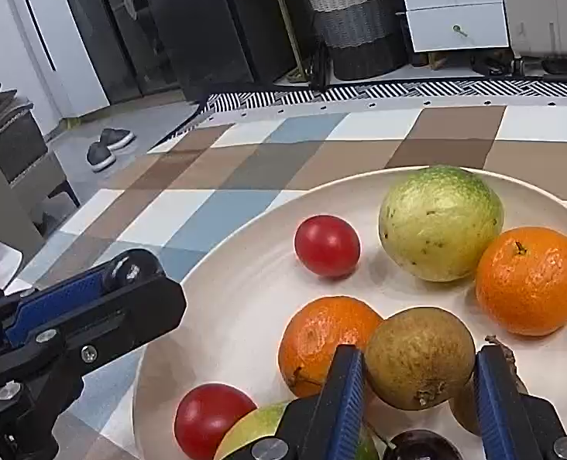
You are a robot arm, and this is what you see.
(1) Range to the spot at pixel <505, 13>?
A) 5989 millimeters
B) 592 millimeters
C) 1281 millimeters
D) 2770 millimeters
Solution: C
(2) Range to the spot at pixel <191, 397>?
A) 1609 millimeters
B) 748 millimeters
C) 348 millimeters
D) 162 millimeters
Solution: D
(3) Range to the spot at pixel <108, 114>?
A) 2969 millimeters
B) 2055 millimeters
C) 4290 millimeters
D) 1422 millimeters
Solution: A
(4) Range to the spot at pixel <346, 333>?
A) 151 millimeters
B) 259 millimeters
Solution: A
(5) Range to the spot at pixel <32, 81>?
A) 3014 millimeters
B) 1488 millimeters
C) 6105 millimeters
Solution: A
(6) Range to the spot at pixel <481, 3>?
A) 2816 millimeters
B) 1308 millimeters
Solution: B
